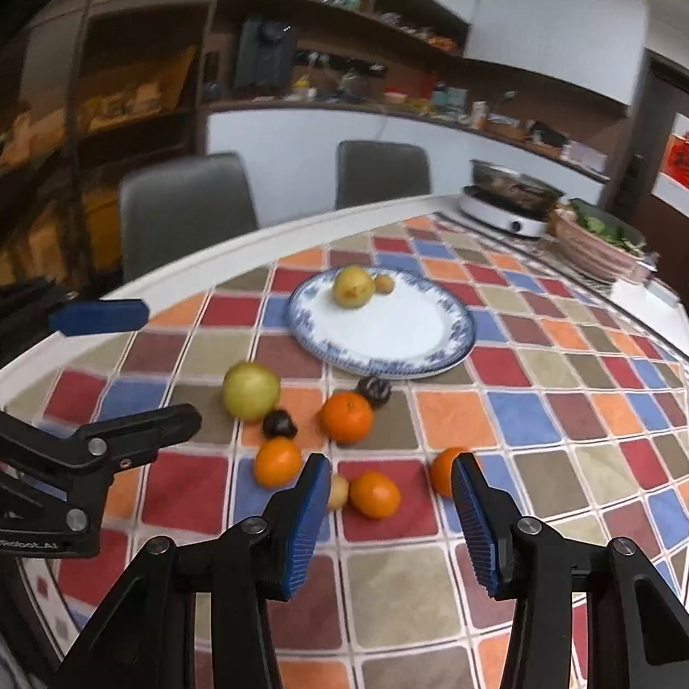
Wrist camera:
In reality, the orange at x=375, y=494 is 3.4 centimeters wide.
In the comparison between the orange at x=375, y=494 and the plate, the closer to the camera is the orange.
